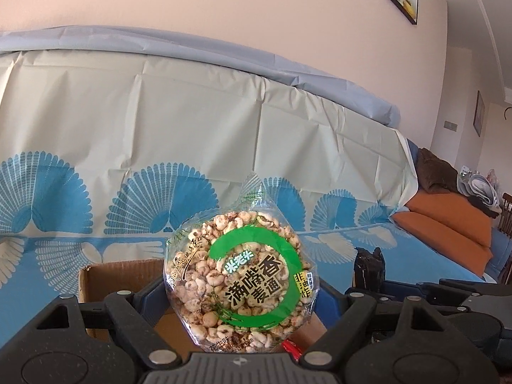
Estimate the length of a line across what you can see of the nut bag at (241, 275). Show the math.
Physical span: about 7.2 cm
Opposite edges: (179, 316), (298, 238)
Span in pixels = sqrt((298 - 179)^2 + (316 - 238)^2) = 142 px
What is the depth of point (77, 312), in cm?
7.6
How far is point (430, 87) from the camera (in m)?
1.359
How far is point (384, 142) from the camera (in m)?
1.005
